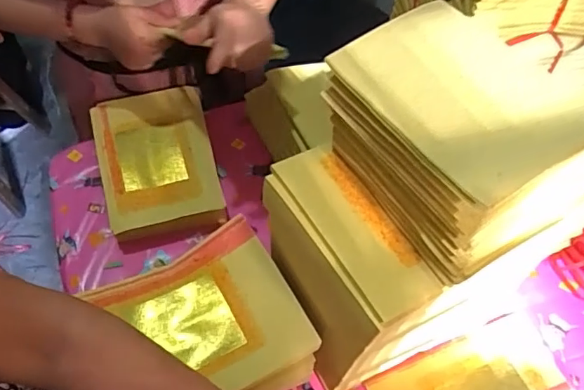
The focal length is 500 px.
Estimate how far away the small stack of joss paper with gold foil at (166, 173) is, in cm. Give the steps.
Opposite edges: (145, 93), (171, 231)
Real size ≈ 21.3 cm
Size in pixels = sqrt((171 - 145)^2 + (231 - 93)^2) = 140 px
Distance from the camera = focal length * real size / size in pixels = 500 * 21.3 / 140 = 76.1 cm
